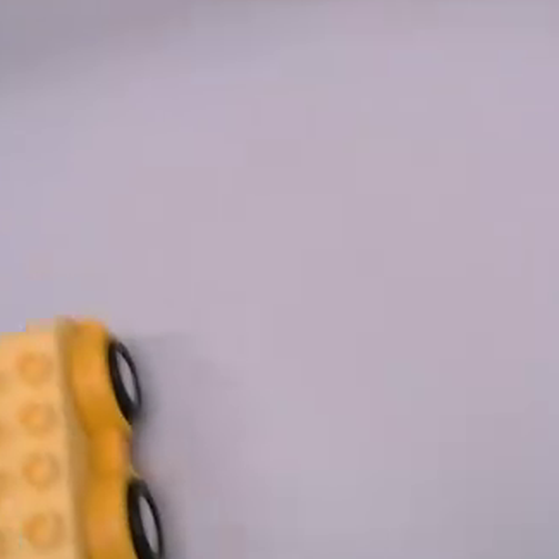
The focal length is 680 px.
- the bumpy yellow car lateral displacement: 3.0 inches to the left
